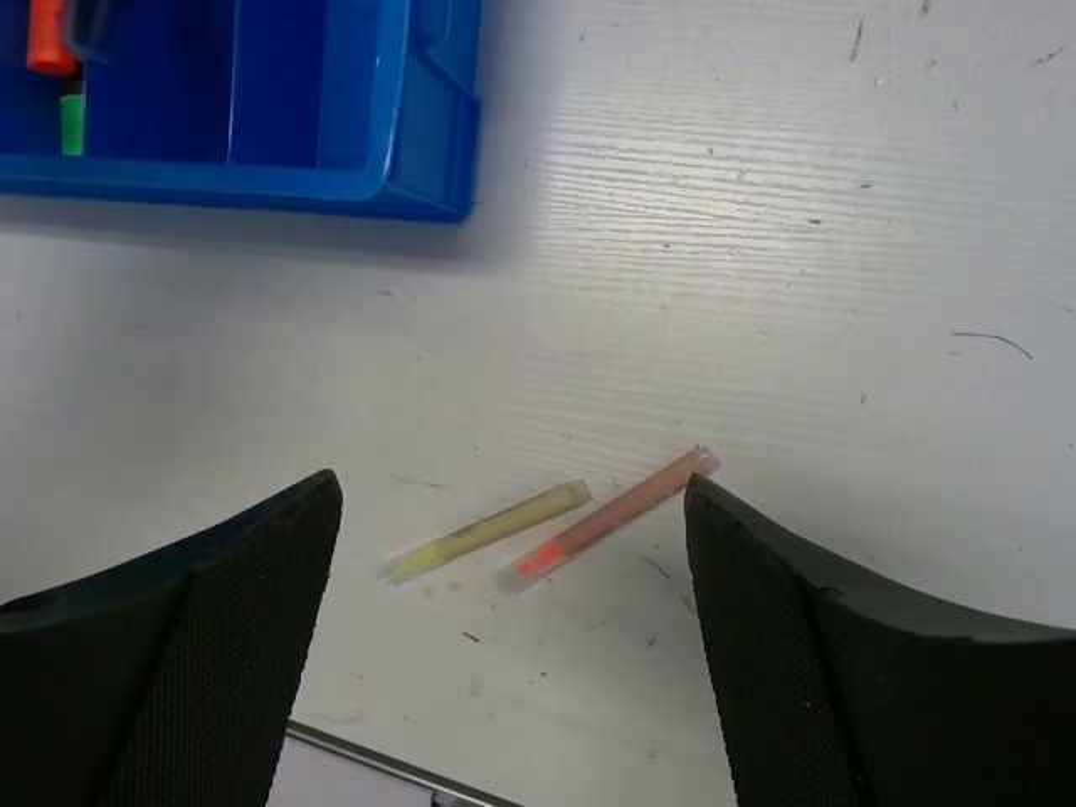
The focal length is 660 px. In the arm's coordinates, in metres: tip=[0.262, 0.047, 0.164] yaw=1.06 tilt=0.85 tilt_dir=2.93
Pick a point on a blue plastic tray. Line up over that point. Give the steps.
Blue plastic tray: at (274, 105)
Where the gripper would land: (633, 425)
Error right in the image ≈ -0.156 m
Error up in the image ≈ 0.141 m
Image right, in the arm's axes = (cos(yaw), sin(yaw)) = (cos(1.06), sin(1.06)) = (0.489, 0.872)
Image up, in the arm's axes = (-sin(yaw), cos(yaw)) = (-0.872, 0.489)
Move = error right * image right + error up * image up = -0.156 * (0.489, 0.872) + 0.141 * (-0.872, 0.489) = (-0.199, -0.067) m
Target = tip + move = (0.262, 0.047) + (-0.199, -0.067) = (0.063, -0.020) m
Length of the move = sqrt((-0.199)^2 + (-0.067)^2) = 0.210 m
Lined up already (within 0.02 m)? 0.210 >= 0.02, so no
